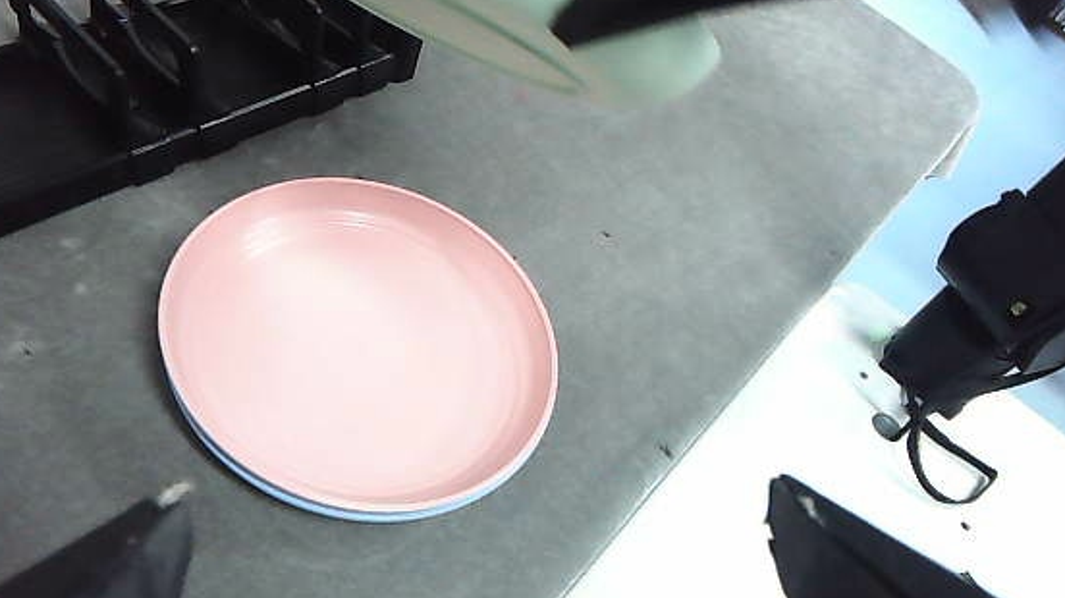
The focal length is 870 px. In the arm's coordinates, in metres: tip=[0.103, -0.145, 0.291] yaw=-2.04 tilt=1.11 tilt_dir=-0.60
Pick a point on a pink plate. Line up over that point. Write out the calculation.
Pink plate: at (357, 344)
Where the gripper would land: below the picture
Error right in the picture ≈ -0.004 m
Error up in the picture ≈ 0.233 m
Picture right, in the arm's axes = (cos(yaw), sin(yaw)) = (cos(-2.04), sin(-2.04)) = (-0.452, -0.892)
Picture up, in the arm's axes = (-sin(yaw), cos(yaw)) = (0.892, -0.452)
Move = error right × picture right + error up × picture up = -0.004 × (-0.452, -0.892) + 0.233 × (0.892, -0.452) = (0.210, -0.102) m
Target = tip + move = (0.103, -0.145) + (0.210, -0.102) = (0.313, -0.247) m
Length of the move = √(0.210² + (-0.102)²) = 0.233 m
Lined up before the move (within 0.02 m)? 0.233 ≥ 0.02, so no
